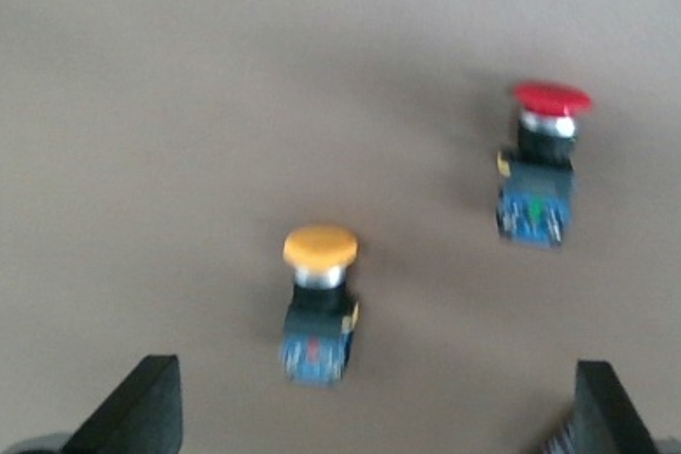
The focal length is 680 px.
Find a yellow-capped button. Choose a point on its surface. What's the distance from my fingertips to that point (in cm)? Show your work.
Where the fingertips would meet: pixel (384, 377), depth ~ 16.4 cm
Yellow-capped button: pixel (313, 247), depth ~ 36.1 cm
Ahead = object depth - fingertip depth = 36.1 - 16.4 = 19.7 cm
Right of the fingertips ~ -5.1 cm
Down from the fingertips ~ 0.2 cm
Distance = sqrt(ahead**2 + right**2 + down**2) = sqrt(19.7**2 + (-5.1)**2 + 0.2**2) = 20.4 cm
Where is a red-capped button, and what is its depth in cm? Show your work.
Location: (542, 98)
Opposite edges: (515, 96), (591, 103)
Apparent span = sqrt((591 - 515)**2 + (103 - 96)**2) = 76 px
Real span ~ 3.9 cm
Depth = focal length * real span / apparent span = 680 * 3.9 / 76 = 34.9 cm
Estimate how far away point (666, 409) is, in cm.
38.2
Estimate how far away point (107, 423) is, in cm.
12.0
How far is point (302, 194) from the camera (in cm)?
37.9
